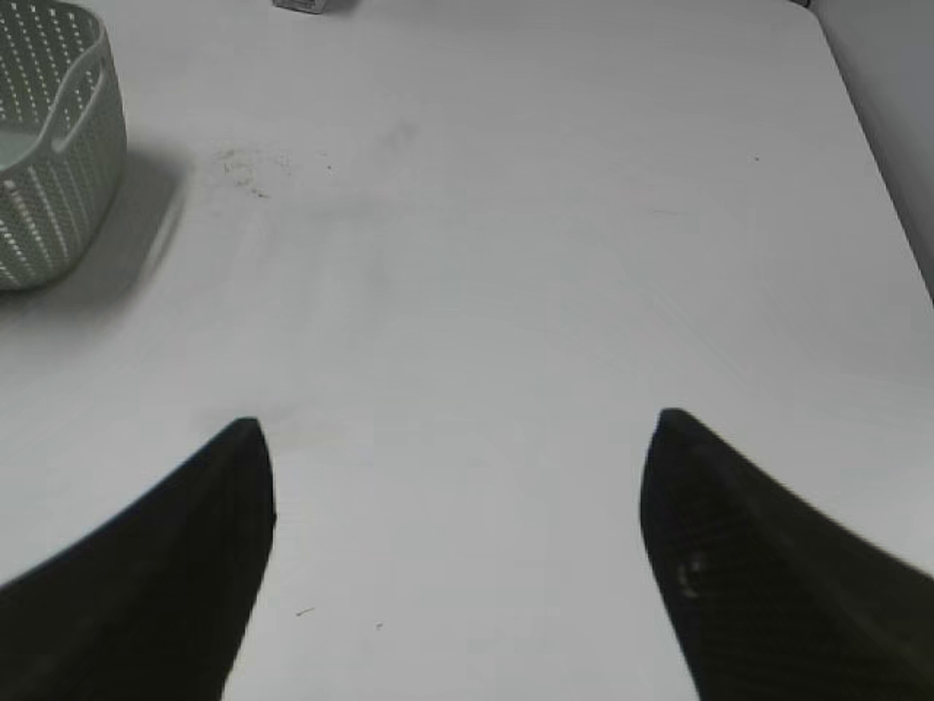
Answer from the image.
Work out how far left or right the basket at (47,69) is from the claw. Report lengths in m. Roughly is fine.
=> 0.23 left
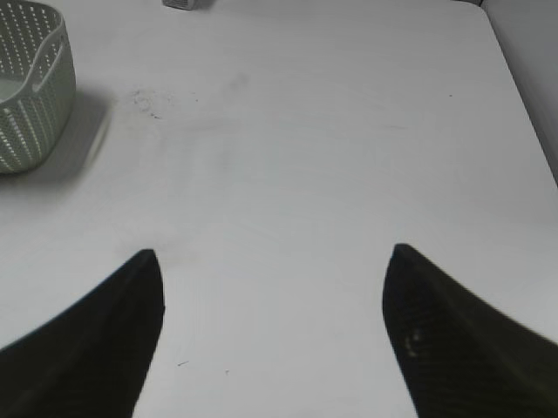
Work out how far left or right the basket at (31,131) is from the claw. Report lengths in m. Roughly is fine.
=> 0.19 left
